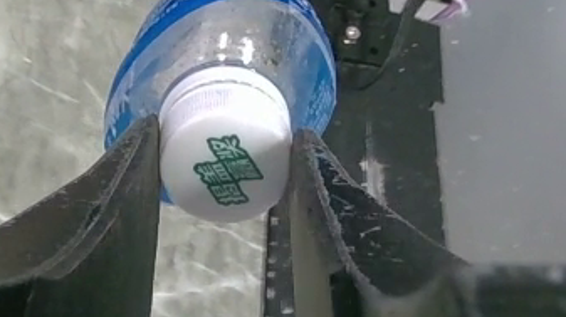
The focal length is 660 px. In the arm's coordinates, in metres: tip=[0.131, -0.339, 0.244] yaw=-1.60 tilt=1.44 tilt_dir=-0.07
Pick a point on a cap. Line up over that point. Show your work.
Cap: at (224, 116)
Spot straight below the gripper: (232, 140)
Gap right in the picture ≈ -0.005 m
Gap up in the picture ≈ -0.001 m
Picture right, in the arm's axes = (cos(yaw), sin(yaw)) = (cos(-1.60), sin(-1.60)) = (-0.029, -1.000)
Picture up, in the arm's axes = (-sin(yaw), cos(yaw)) = (1.000, -0.029)
Move = gap right × picture right + gap up × picture up = -0.005 × (-0.029, -1.000) + (-0.001) × (1.000, -0.029) = (-0.001, 0.005) m
New position = tip + move = (0.131, -0.339) + (-0.001, 0.005) = (0.130, -0.334) m
Length of the move = √((-0.001)² + 0.005²) = 0.005 m
Lined up already (within 0.02 m)? 0.005 < 0.02, so yes
